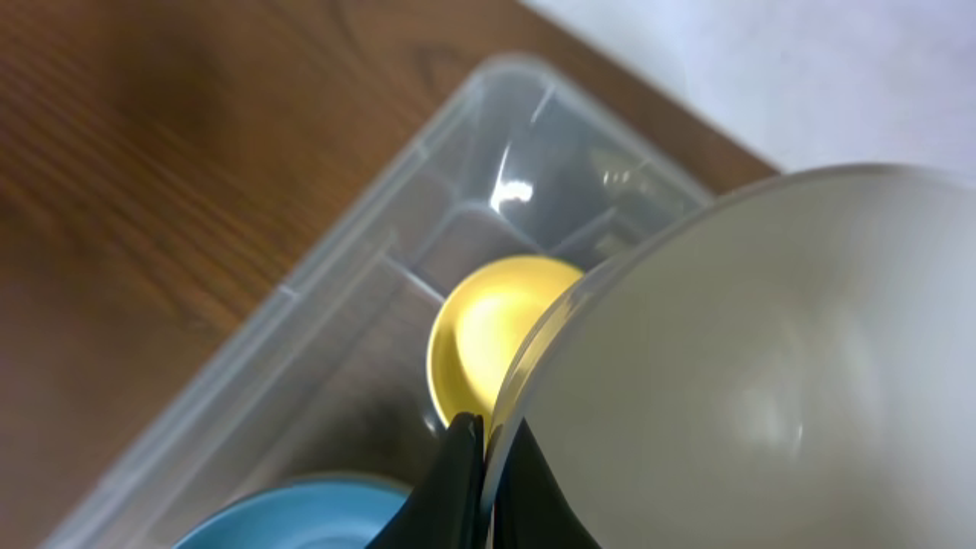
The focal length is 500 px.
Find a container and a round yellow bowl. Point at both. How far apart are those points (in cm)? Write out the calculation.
Container: pixel (523, 176), depth ≈ 29.9 cm
Round yellow bowl: pixel (499, 299), depth ≈ 26.6 cm
Offset in the image plane ≈ 7.4 cm
Depth offset = 29.9 - 26.6 = 3.3 cm
Total distance = √(offset in the image plane² + depth offset²) = √(7.4² + 3.3²) = 8.1 cm
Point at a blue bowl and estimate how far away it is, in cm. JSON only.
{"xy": [330, 513], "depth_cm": 23.7}
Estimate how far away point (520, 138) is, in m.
0.265
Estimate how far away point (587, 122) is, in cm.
23.0
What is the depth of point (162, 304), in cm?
30.0
